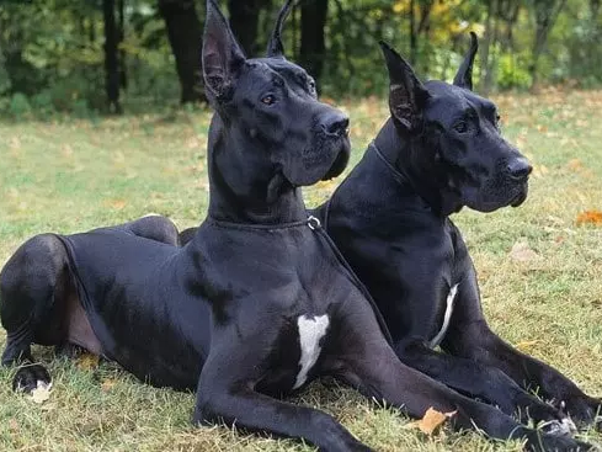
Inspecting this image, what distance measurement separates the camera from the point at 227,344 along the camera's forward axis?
10.4 feet

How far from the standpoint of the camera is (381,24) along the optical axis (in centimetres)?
2036

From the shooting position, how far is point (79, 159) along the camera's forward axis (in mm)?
11419

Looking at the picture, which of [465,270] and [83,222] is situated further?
[83,222]

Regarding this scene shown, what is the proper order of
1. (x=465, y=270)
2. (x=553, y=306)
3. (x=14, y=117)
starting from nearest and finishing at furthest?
(x=465, y=270), (x=553, y=306), (x=14, y=117)

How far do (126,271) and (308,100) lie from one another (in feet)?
4.18

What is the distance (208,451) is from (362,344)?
26.8 inches

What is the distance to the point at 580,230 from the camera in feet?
20.2

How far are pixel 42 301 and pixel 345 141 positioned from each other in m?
1.73

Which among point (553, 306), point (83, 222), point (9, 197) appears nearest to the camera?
point (553, 306)

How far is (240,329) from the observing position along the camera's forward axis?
10.4 feet

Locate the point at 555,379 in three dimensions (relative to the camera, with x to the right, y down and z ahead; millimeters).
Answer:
(947, 572, 3426)

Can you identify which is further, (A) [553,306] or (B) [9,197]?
(B) [9,197]

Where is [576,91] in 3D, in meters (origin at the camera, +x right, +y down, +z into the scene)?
(5.01, -2.44, 16.76)

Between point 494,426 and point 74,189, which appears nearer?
point 494,426

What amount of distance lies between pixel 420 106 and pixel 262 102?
79 cm

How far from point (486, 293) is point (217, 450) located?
7.80ft

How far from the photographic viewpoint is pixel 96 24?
25.0m

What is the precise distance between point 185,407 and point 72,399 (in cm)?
51

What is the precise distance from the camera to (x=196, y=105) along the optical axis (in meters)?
16.3

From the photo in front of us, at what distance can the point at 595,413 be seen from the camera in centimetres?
318

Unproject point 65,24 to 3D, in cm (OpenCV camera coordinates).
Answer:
(-602, -517, 2320)

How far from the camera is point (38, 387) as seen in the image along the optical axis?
383 cm
